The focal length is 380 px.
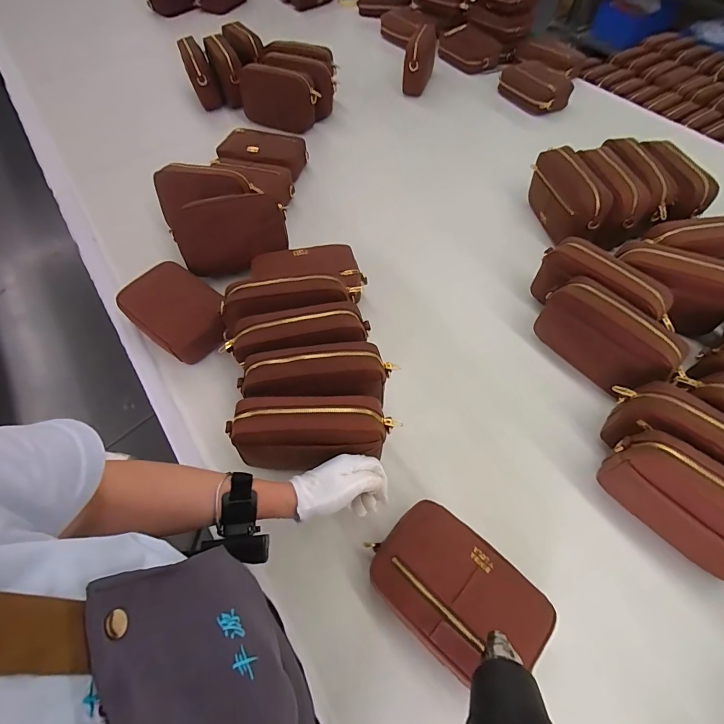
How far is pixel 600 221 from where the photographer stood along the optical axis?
684 mm

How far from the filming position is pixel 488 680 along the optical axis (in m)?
0.299

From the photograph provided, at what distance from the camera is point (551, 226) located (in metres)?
0.758

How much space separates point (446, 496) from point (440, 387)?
17.7 centimetres

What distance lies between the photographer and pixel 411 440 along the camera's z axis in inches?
23.94

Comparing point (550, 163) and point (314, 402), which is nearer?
point (314, 402)

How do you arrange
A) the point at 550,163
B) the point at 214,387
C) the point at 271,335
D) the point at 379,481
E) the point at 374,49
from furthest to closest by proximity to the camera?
1. the point at 374,49
2. the point at 550,163
3. the point at 214,387
4. the point at 271,335
5. the point at 379,481

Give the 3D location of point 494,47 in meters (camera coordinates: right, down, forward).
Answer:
(0.388, -0.922, 1.124)

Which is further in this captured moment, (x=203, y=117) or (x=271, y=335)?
(x=203, y=117)

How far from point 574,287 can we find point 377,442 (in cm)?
37.5

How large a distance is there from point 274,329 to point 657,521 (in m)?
0.543

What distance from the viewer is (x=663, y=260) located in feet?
1.926

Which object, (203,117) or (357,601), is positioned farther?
(203,117)

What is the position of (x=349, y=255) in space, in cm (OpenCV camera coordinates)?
(-2.4, -20.0, 72.1)

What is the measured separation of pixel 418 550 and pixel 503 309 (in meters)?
0.444

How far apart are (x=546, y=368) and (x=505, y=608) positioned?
366 millimetres

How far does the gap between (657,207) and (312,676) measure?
0.906 meters

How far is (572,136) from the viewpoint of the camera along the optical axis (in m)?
1.050

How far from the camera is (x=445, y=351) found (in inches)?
26.54

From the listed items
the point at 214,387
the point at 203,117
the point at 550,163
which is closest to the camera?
the point at 214,387

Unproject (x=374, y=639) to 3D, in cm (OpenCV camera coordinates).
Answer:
(1.4, 32.1, 44.4)

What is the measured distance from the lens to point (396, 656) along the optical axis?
0.432 metres

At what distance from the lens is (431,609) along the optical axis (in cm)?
41.5
